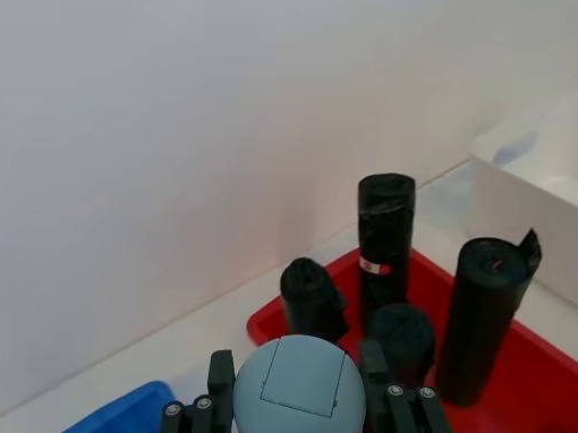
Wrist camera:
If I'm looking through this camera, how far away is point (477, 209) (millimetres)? 502
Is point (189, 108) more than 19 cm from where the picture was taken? yes
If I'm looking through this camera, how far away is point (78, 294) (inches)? 16.0
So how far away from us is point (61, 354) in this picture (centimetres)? 42.7
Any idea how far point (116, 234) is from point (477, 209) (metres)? 0.382
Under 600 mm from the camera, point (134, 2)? yes
